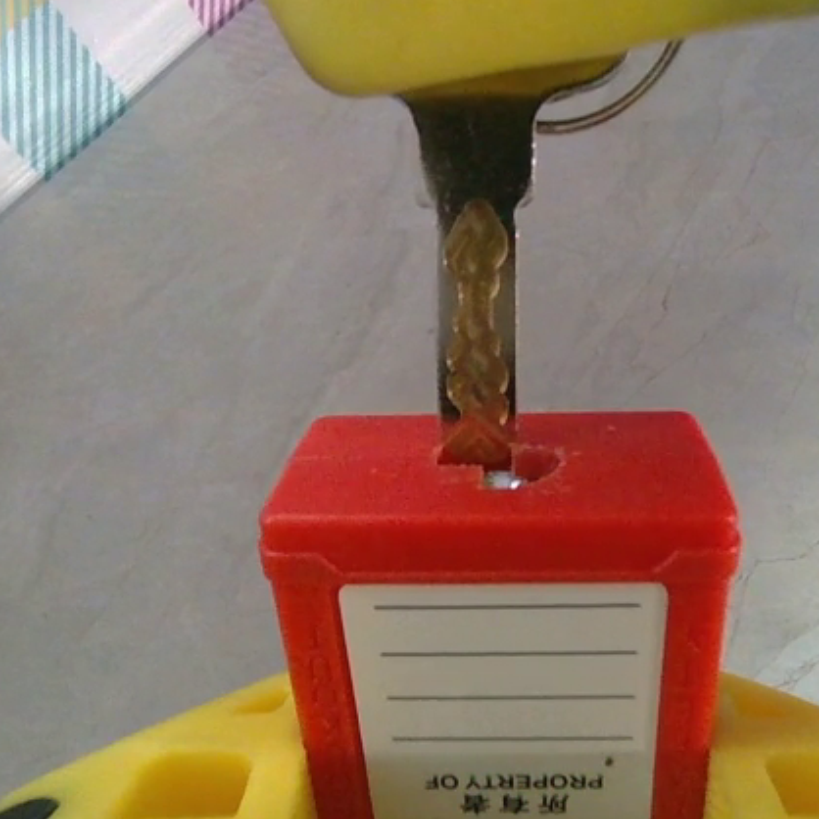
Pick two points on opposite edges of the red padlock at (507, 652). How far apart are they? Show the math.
Physical span ~ 3.6 cm
Opposite edges: (287, 652), (720, 652)
Apparent span = 720 - 287 = 433 px
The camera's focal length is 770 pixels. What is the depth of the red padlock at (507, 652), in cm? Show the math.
Distance = focal length * physical span / apparent span = 770 * 3.6 / 433 = 6.4 cm
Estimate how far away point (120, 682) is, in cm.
30.1
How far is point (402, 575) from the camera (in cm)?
6.2
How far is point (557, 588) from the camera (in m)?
0.06
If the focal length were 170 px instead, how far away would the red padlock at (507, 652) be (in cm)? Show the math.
Distance = focal length * physical span / apparent span = 170 * 3.6 / 433 = 1.4 cm
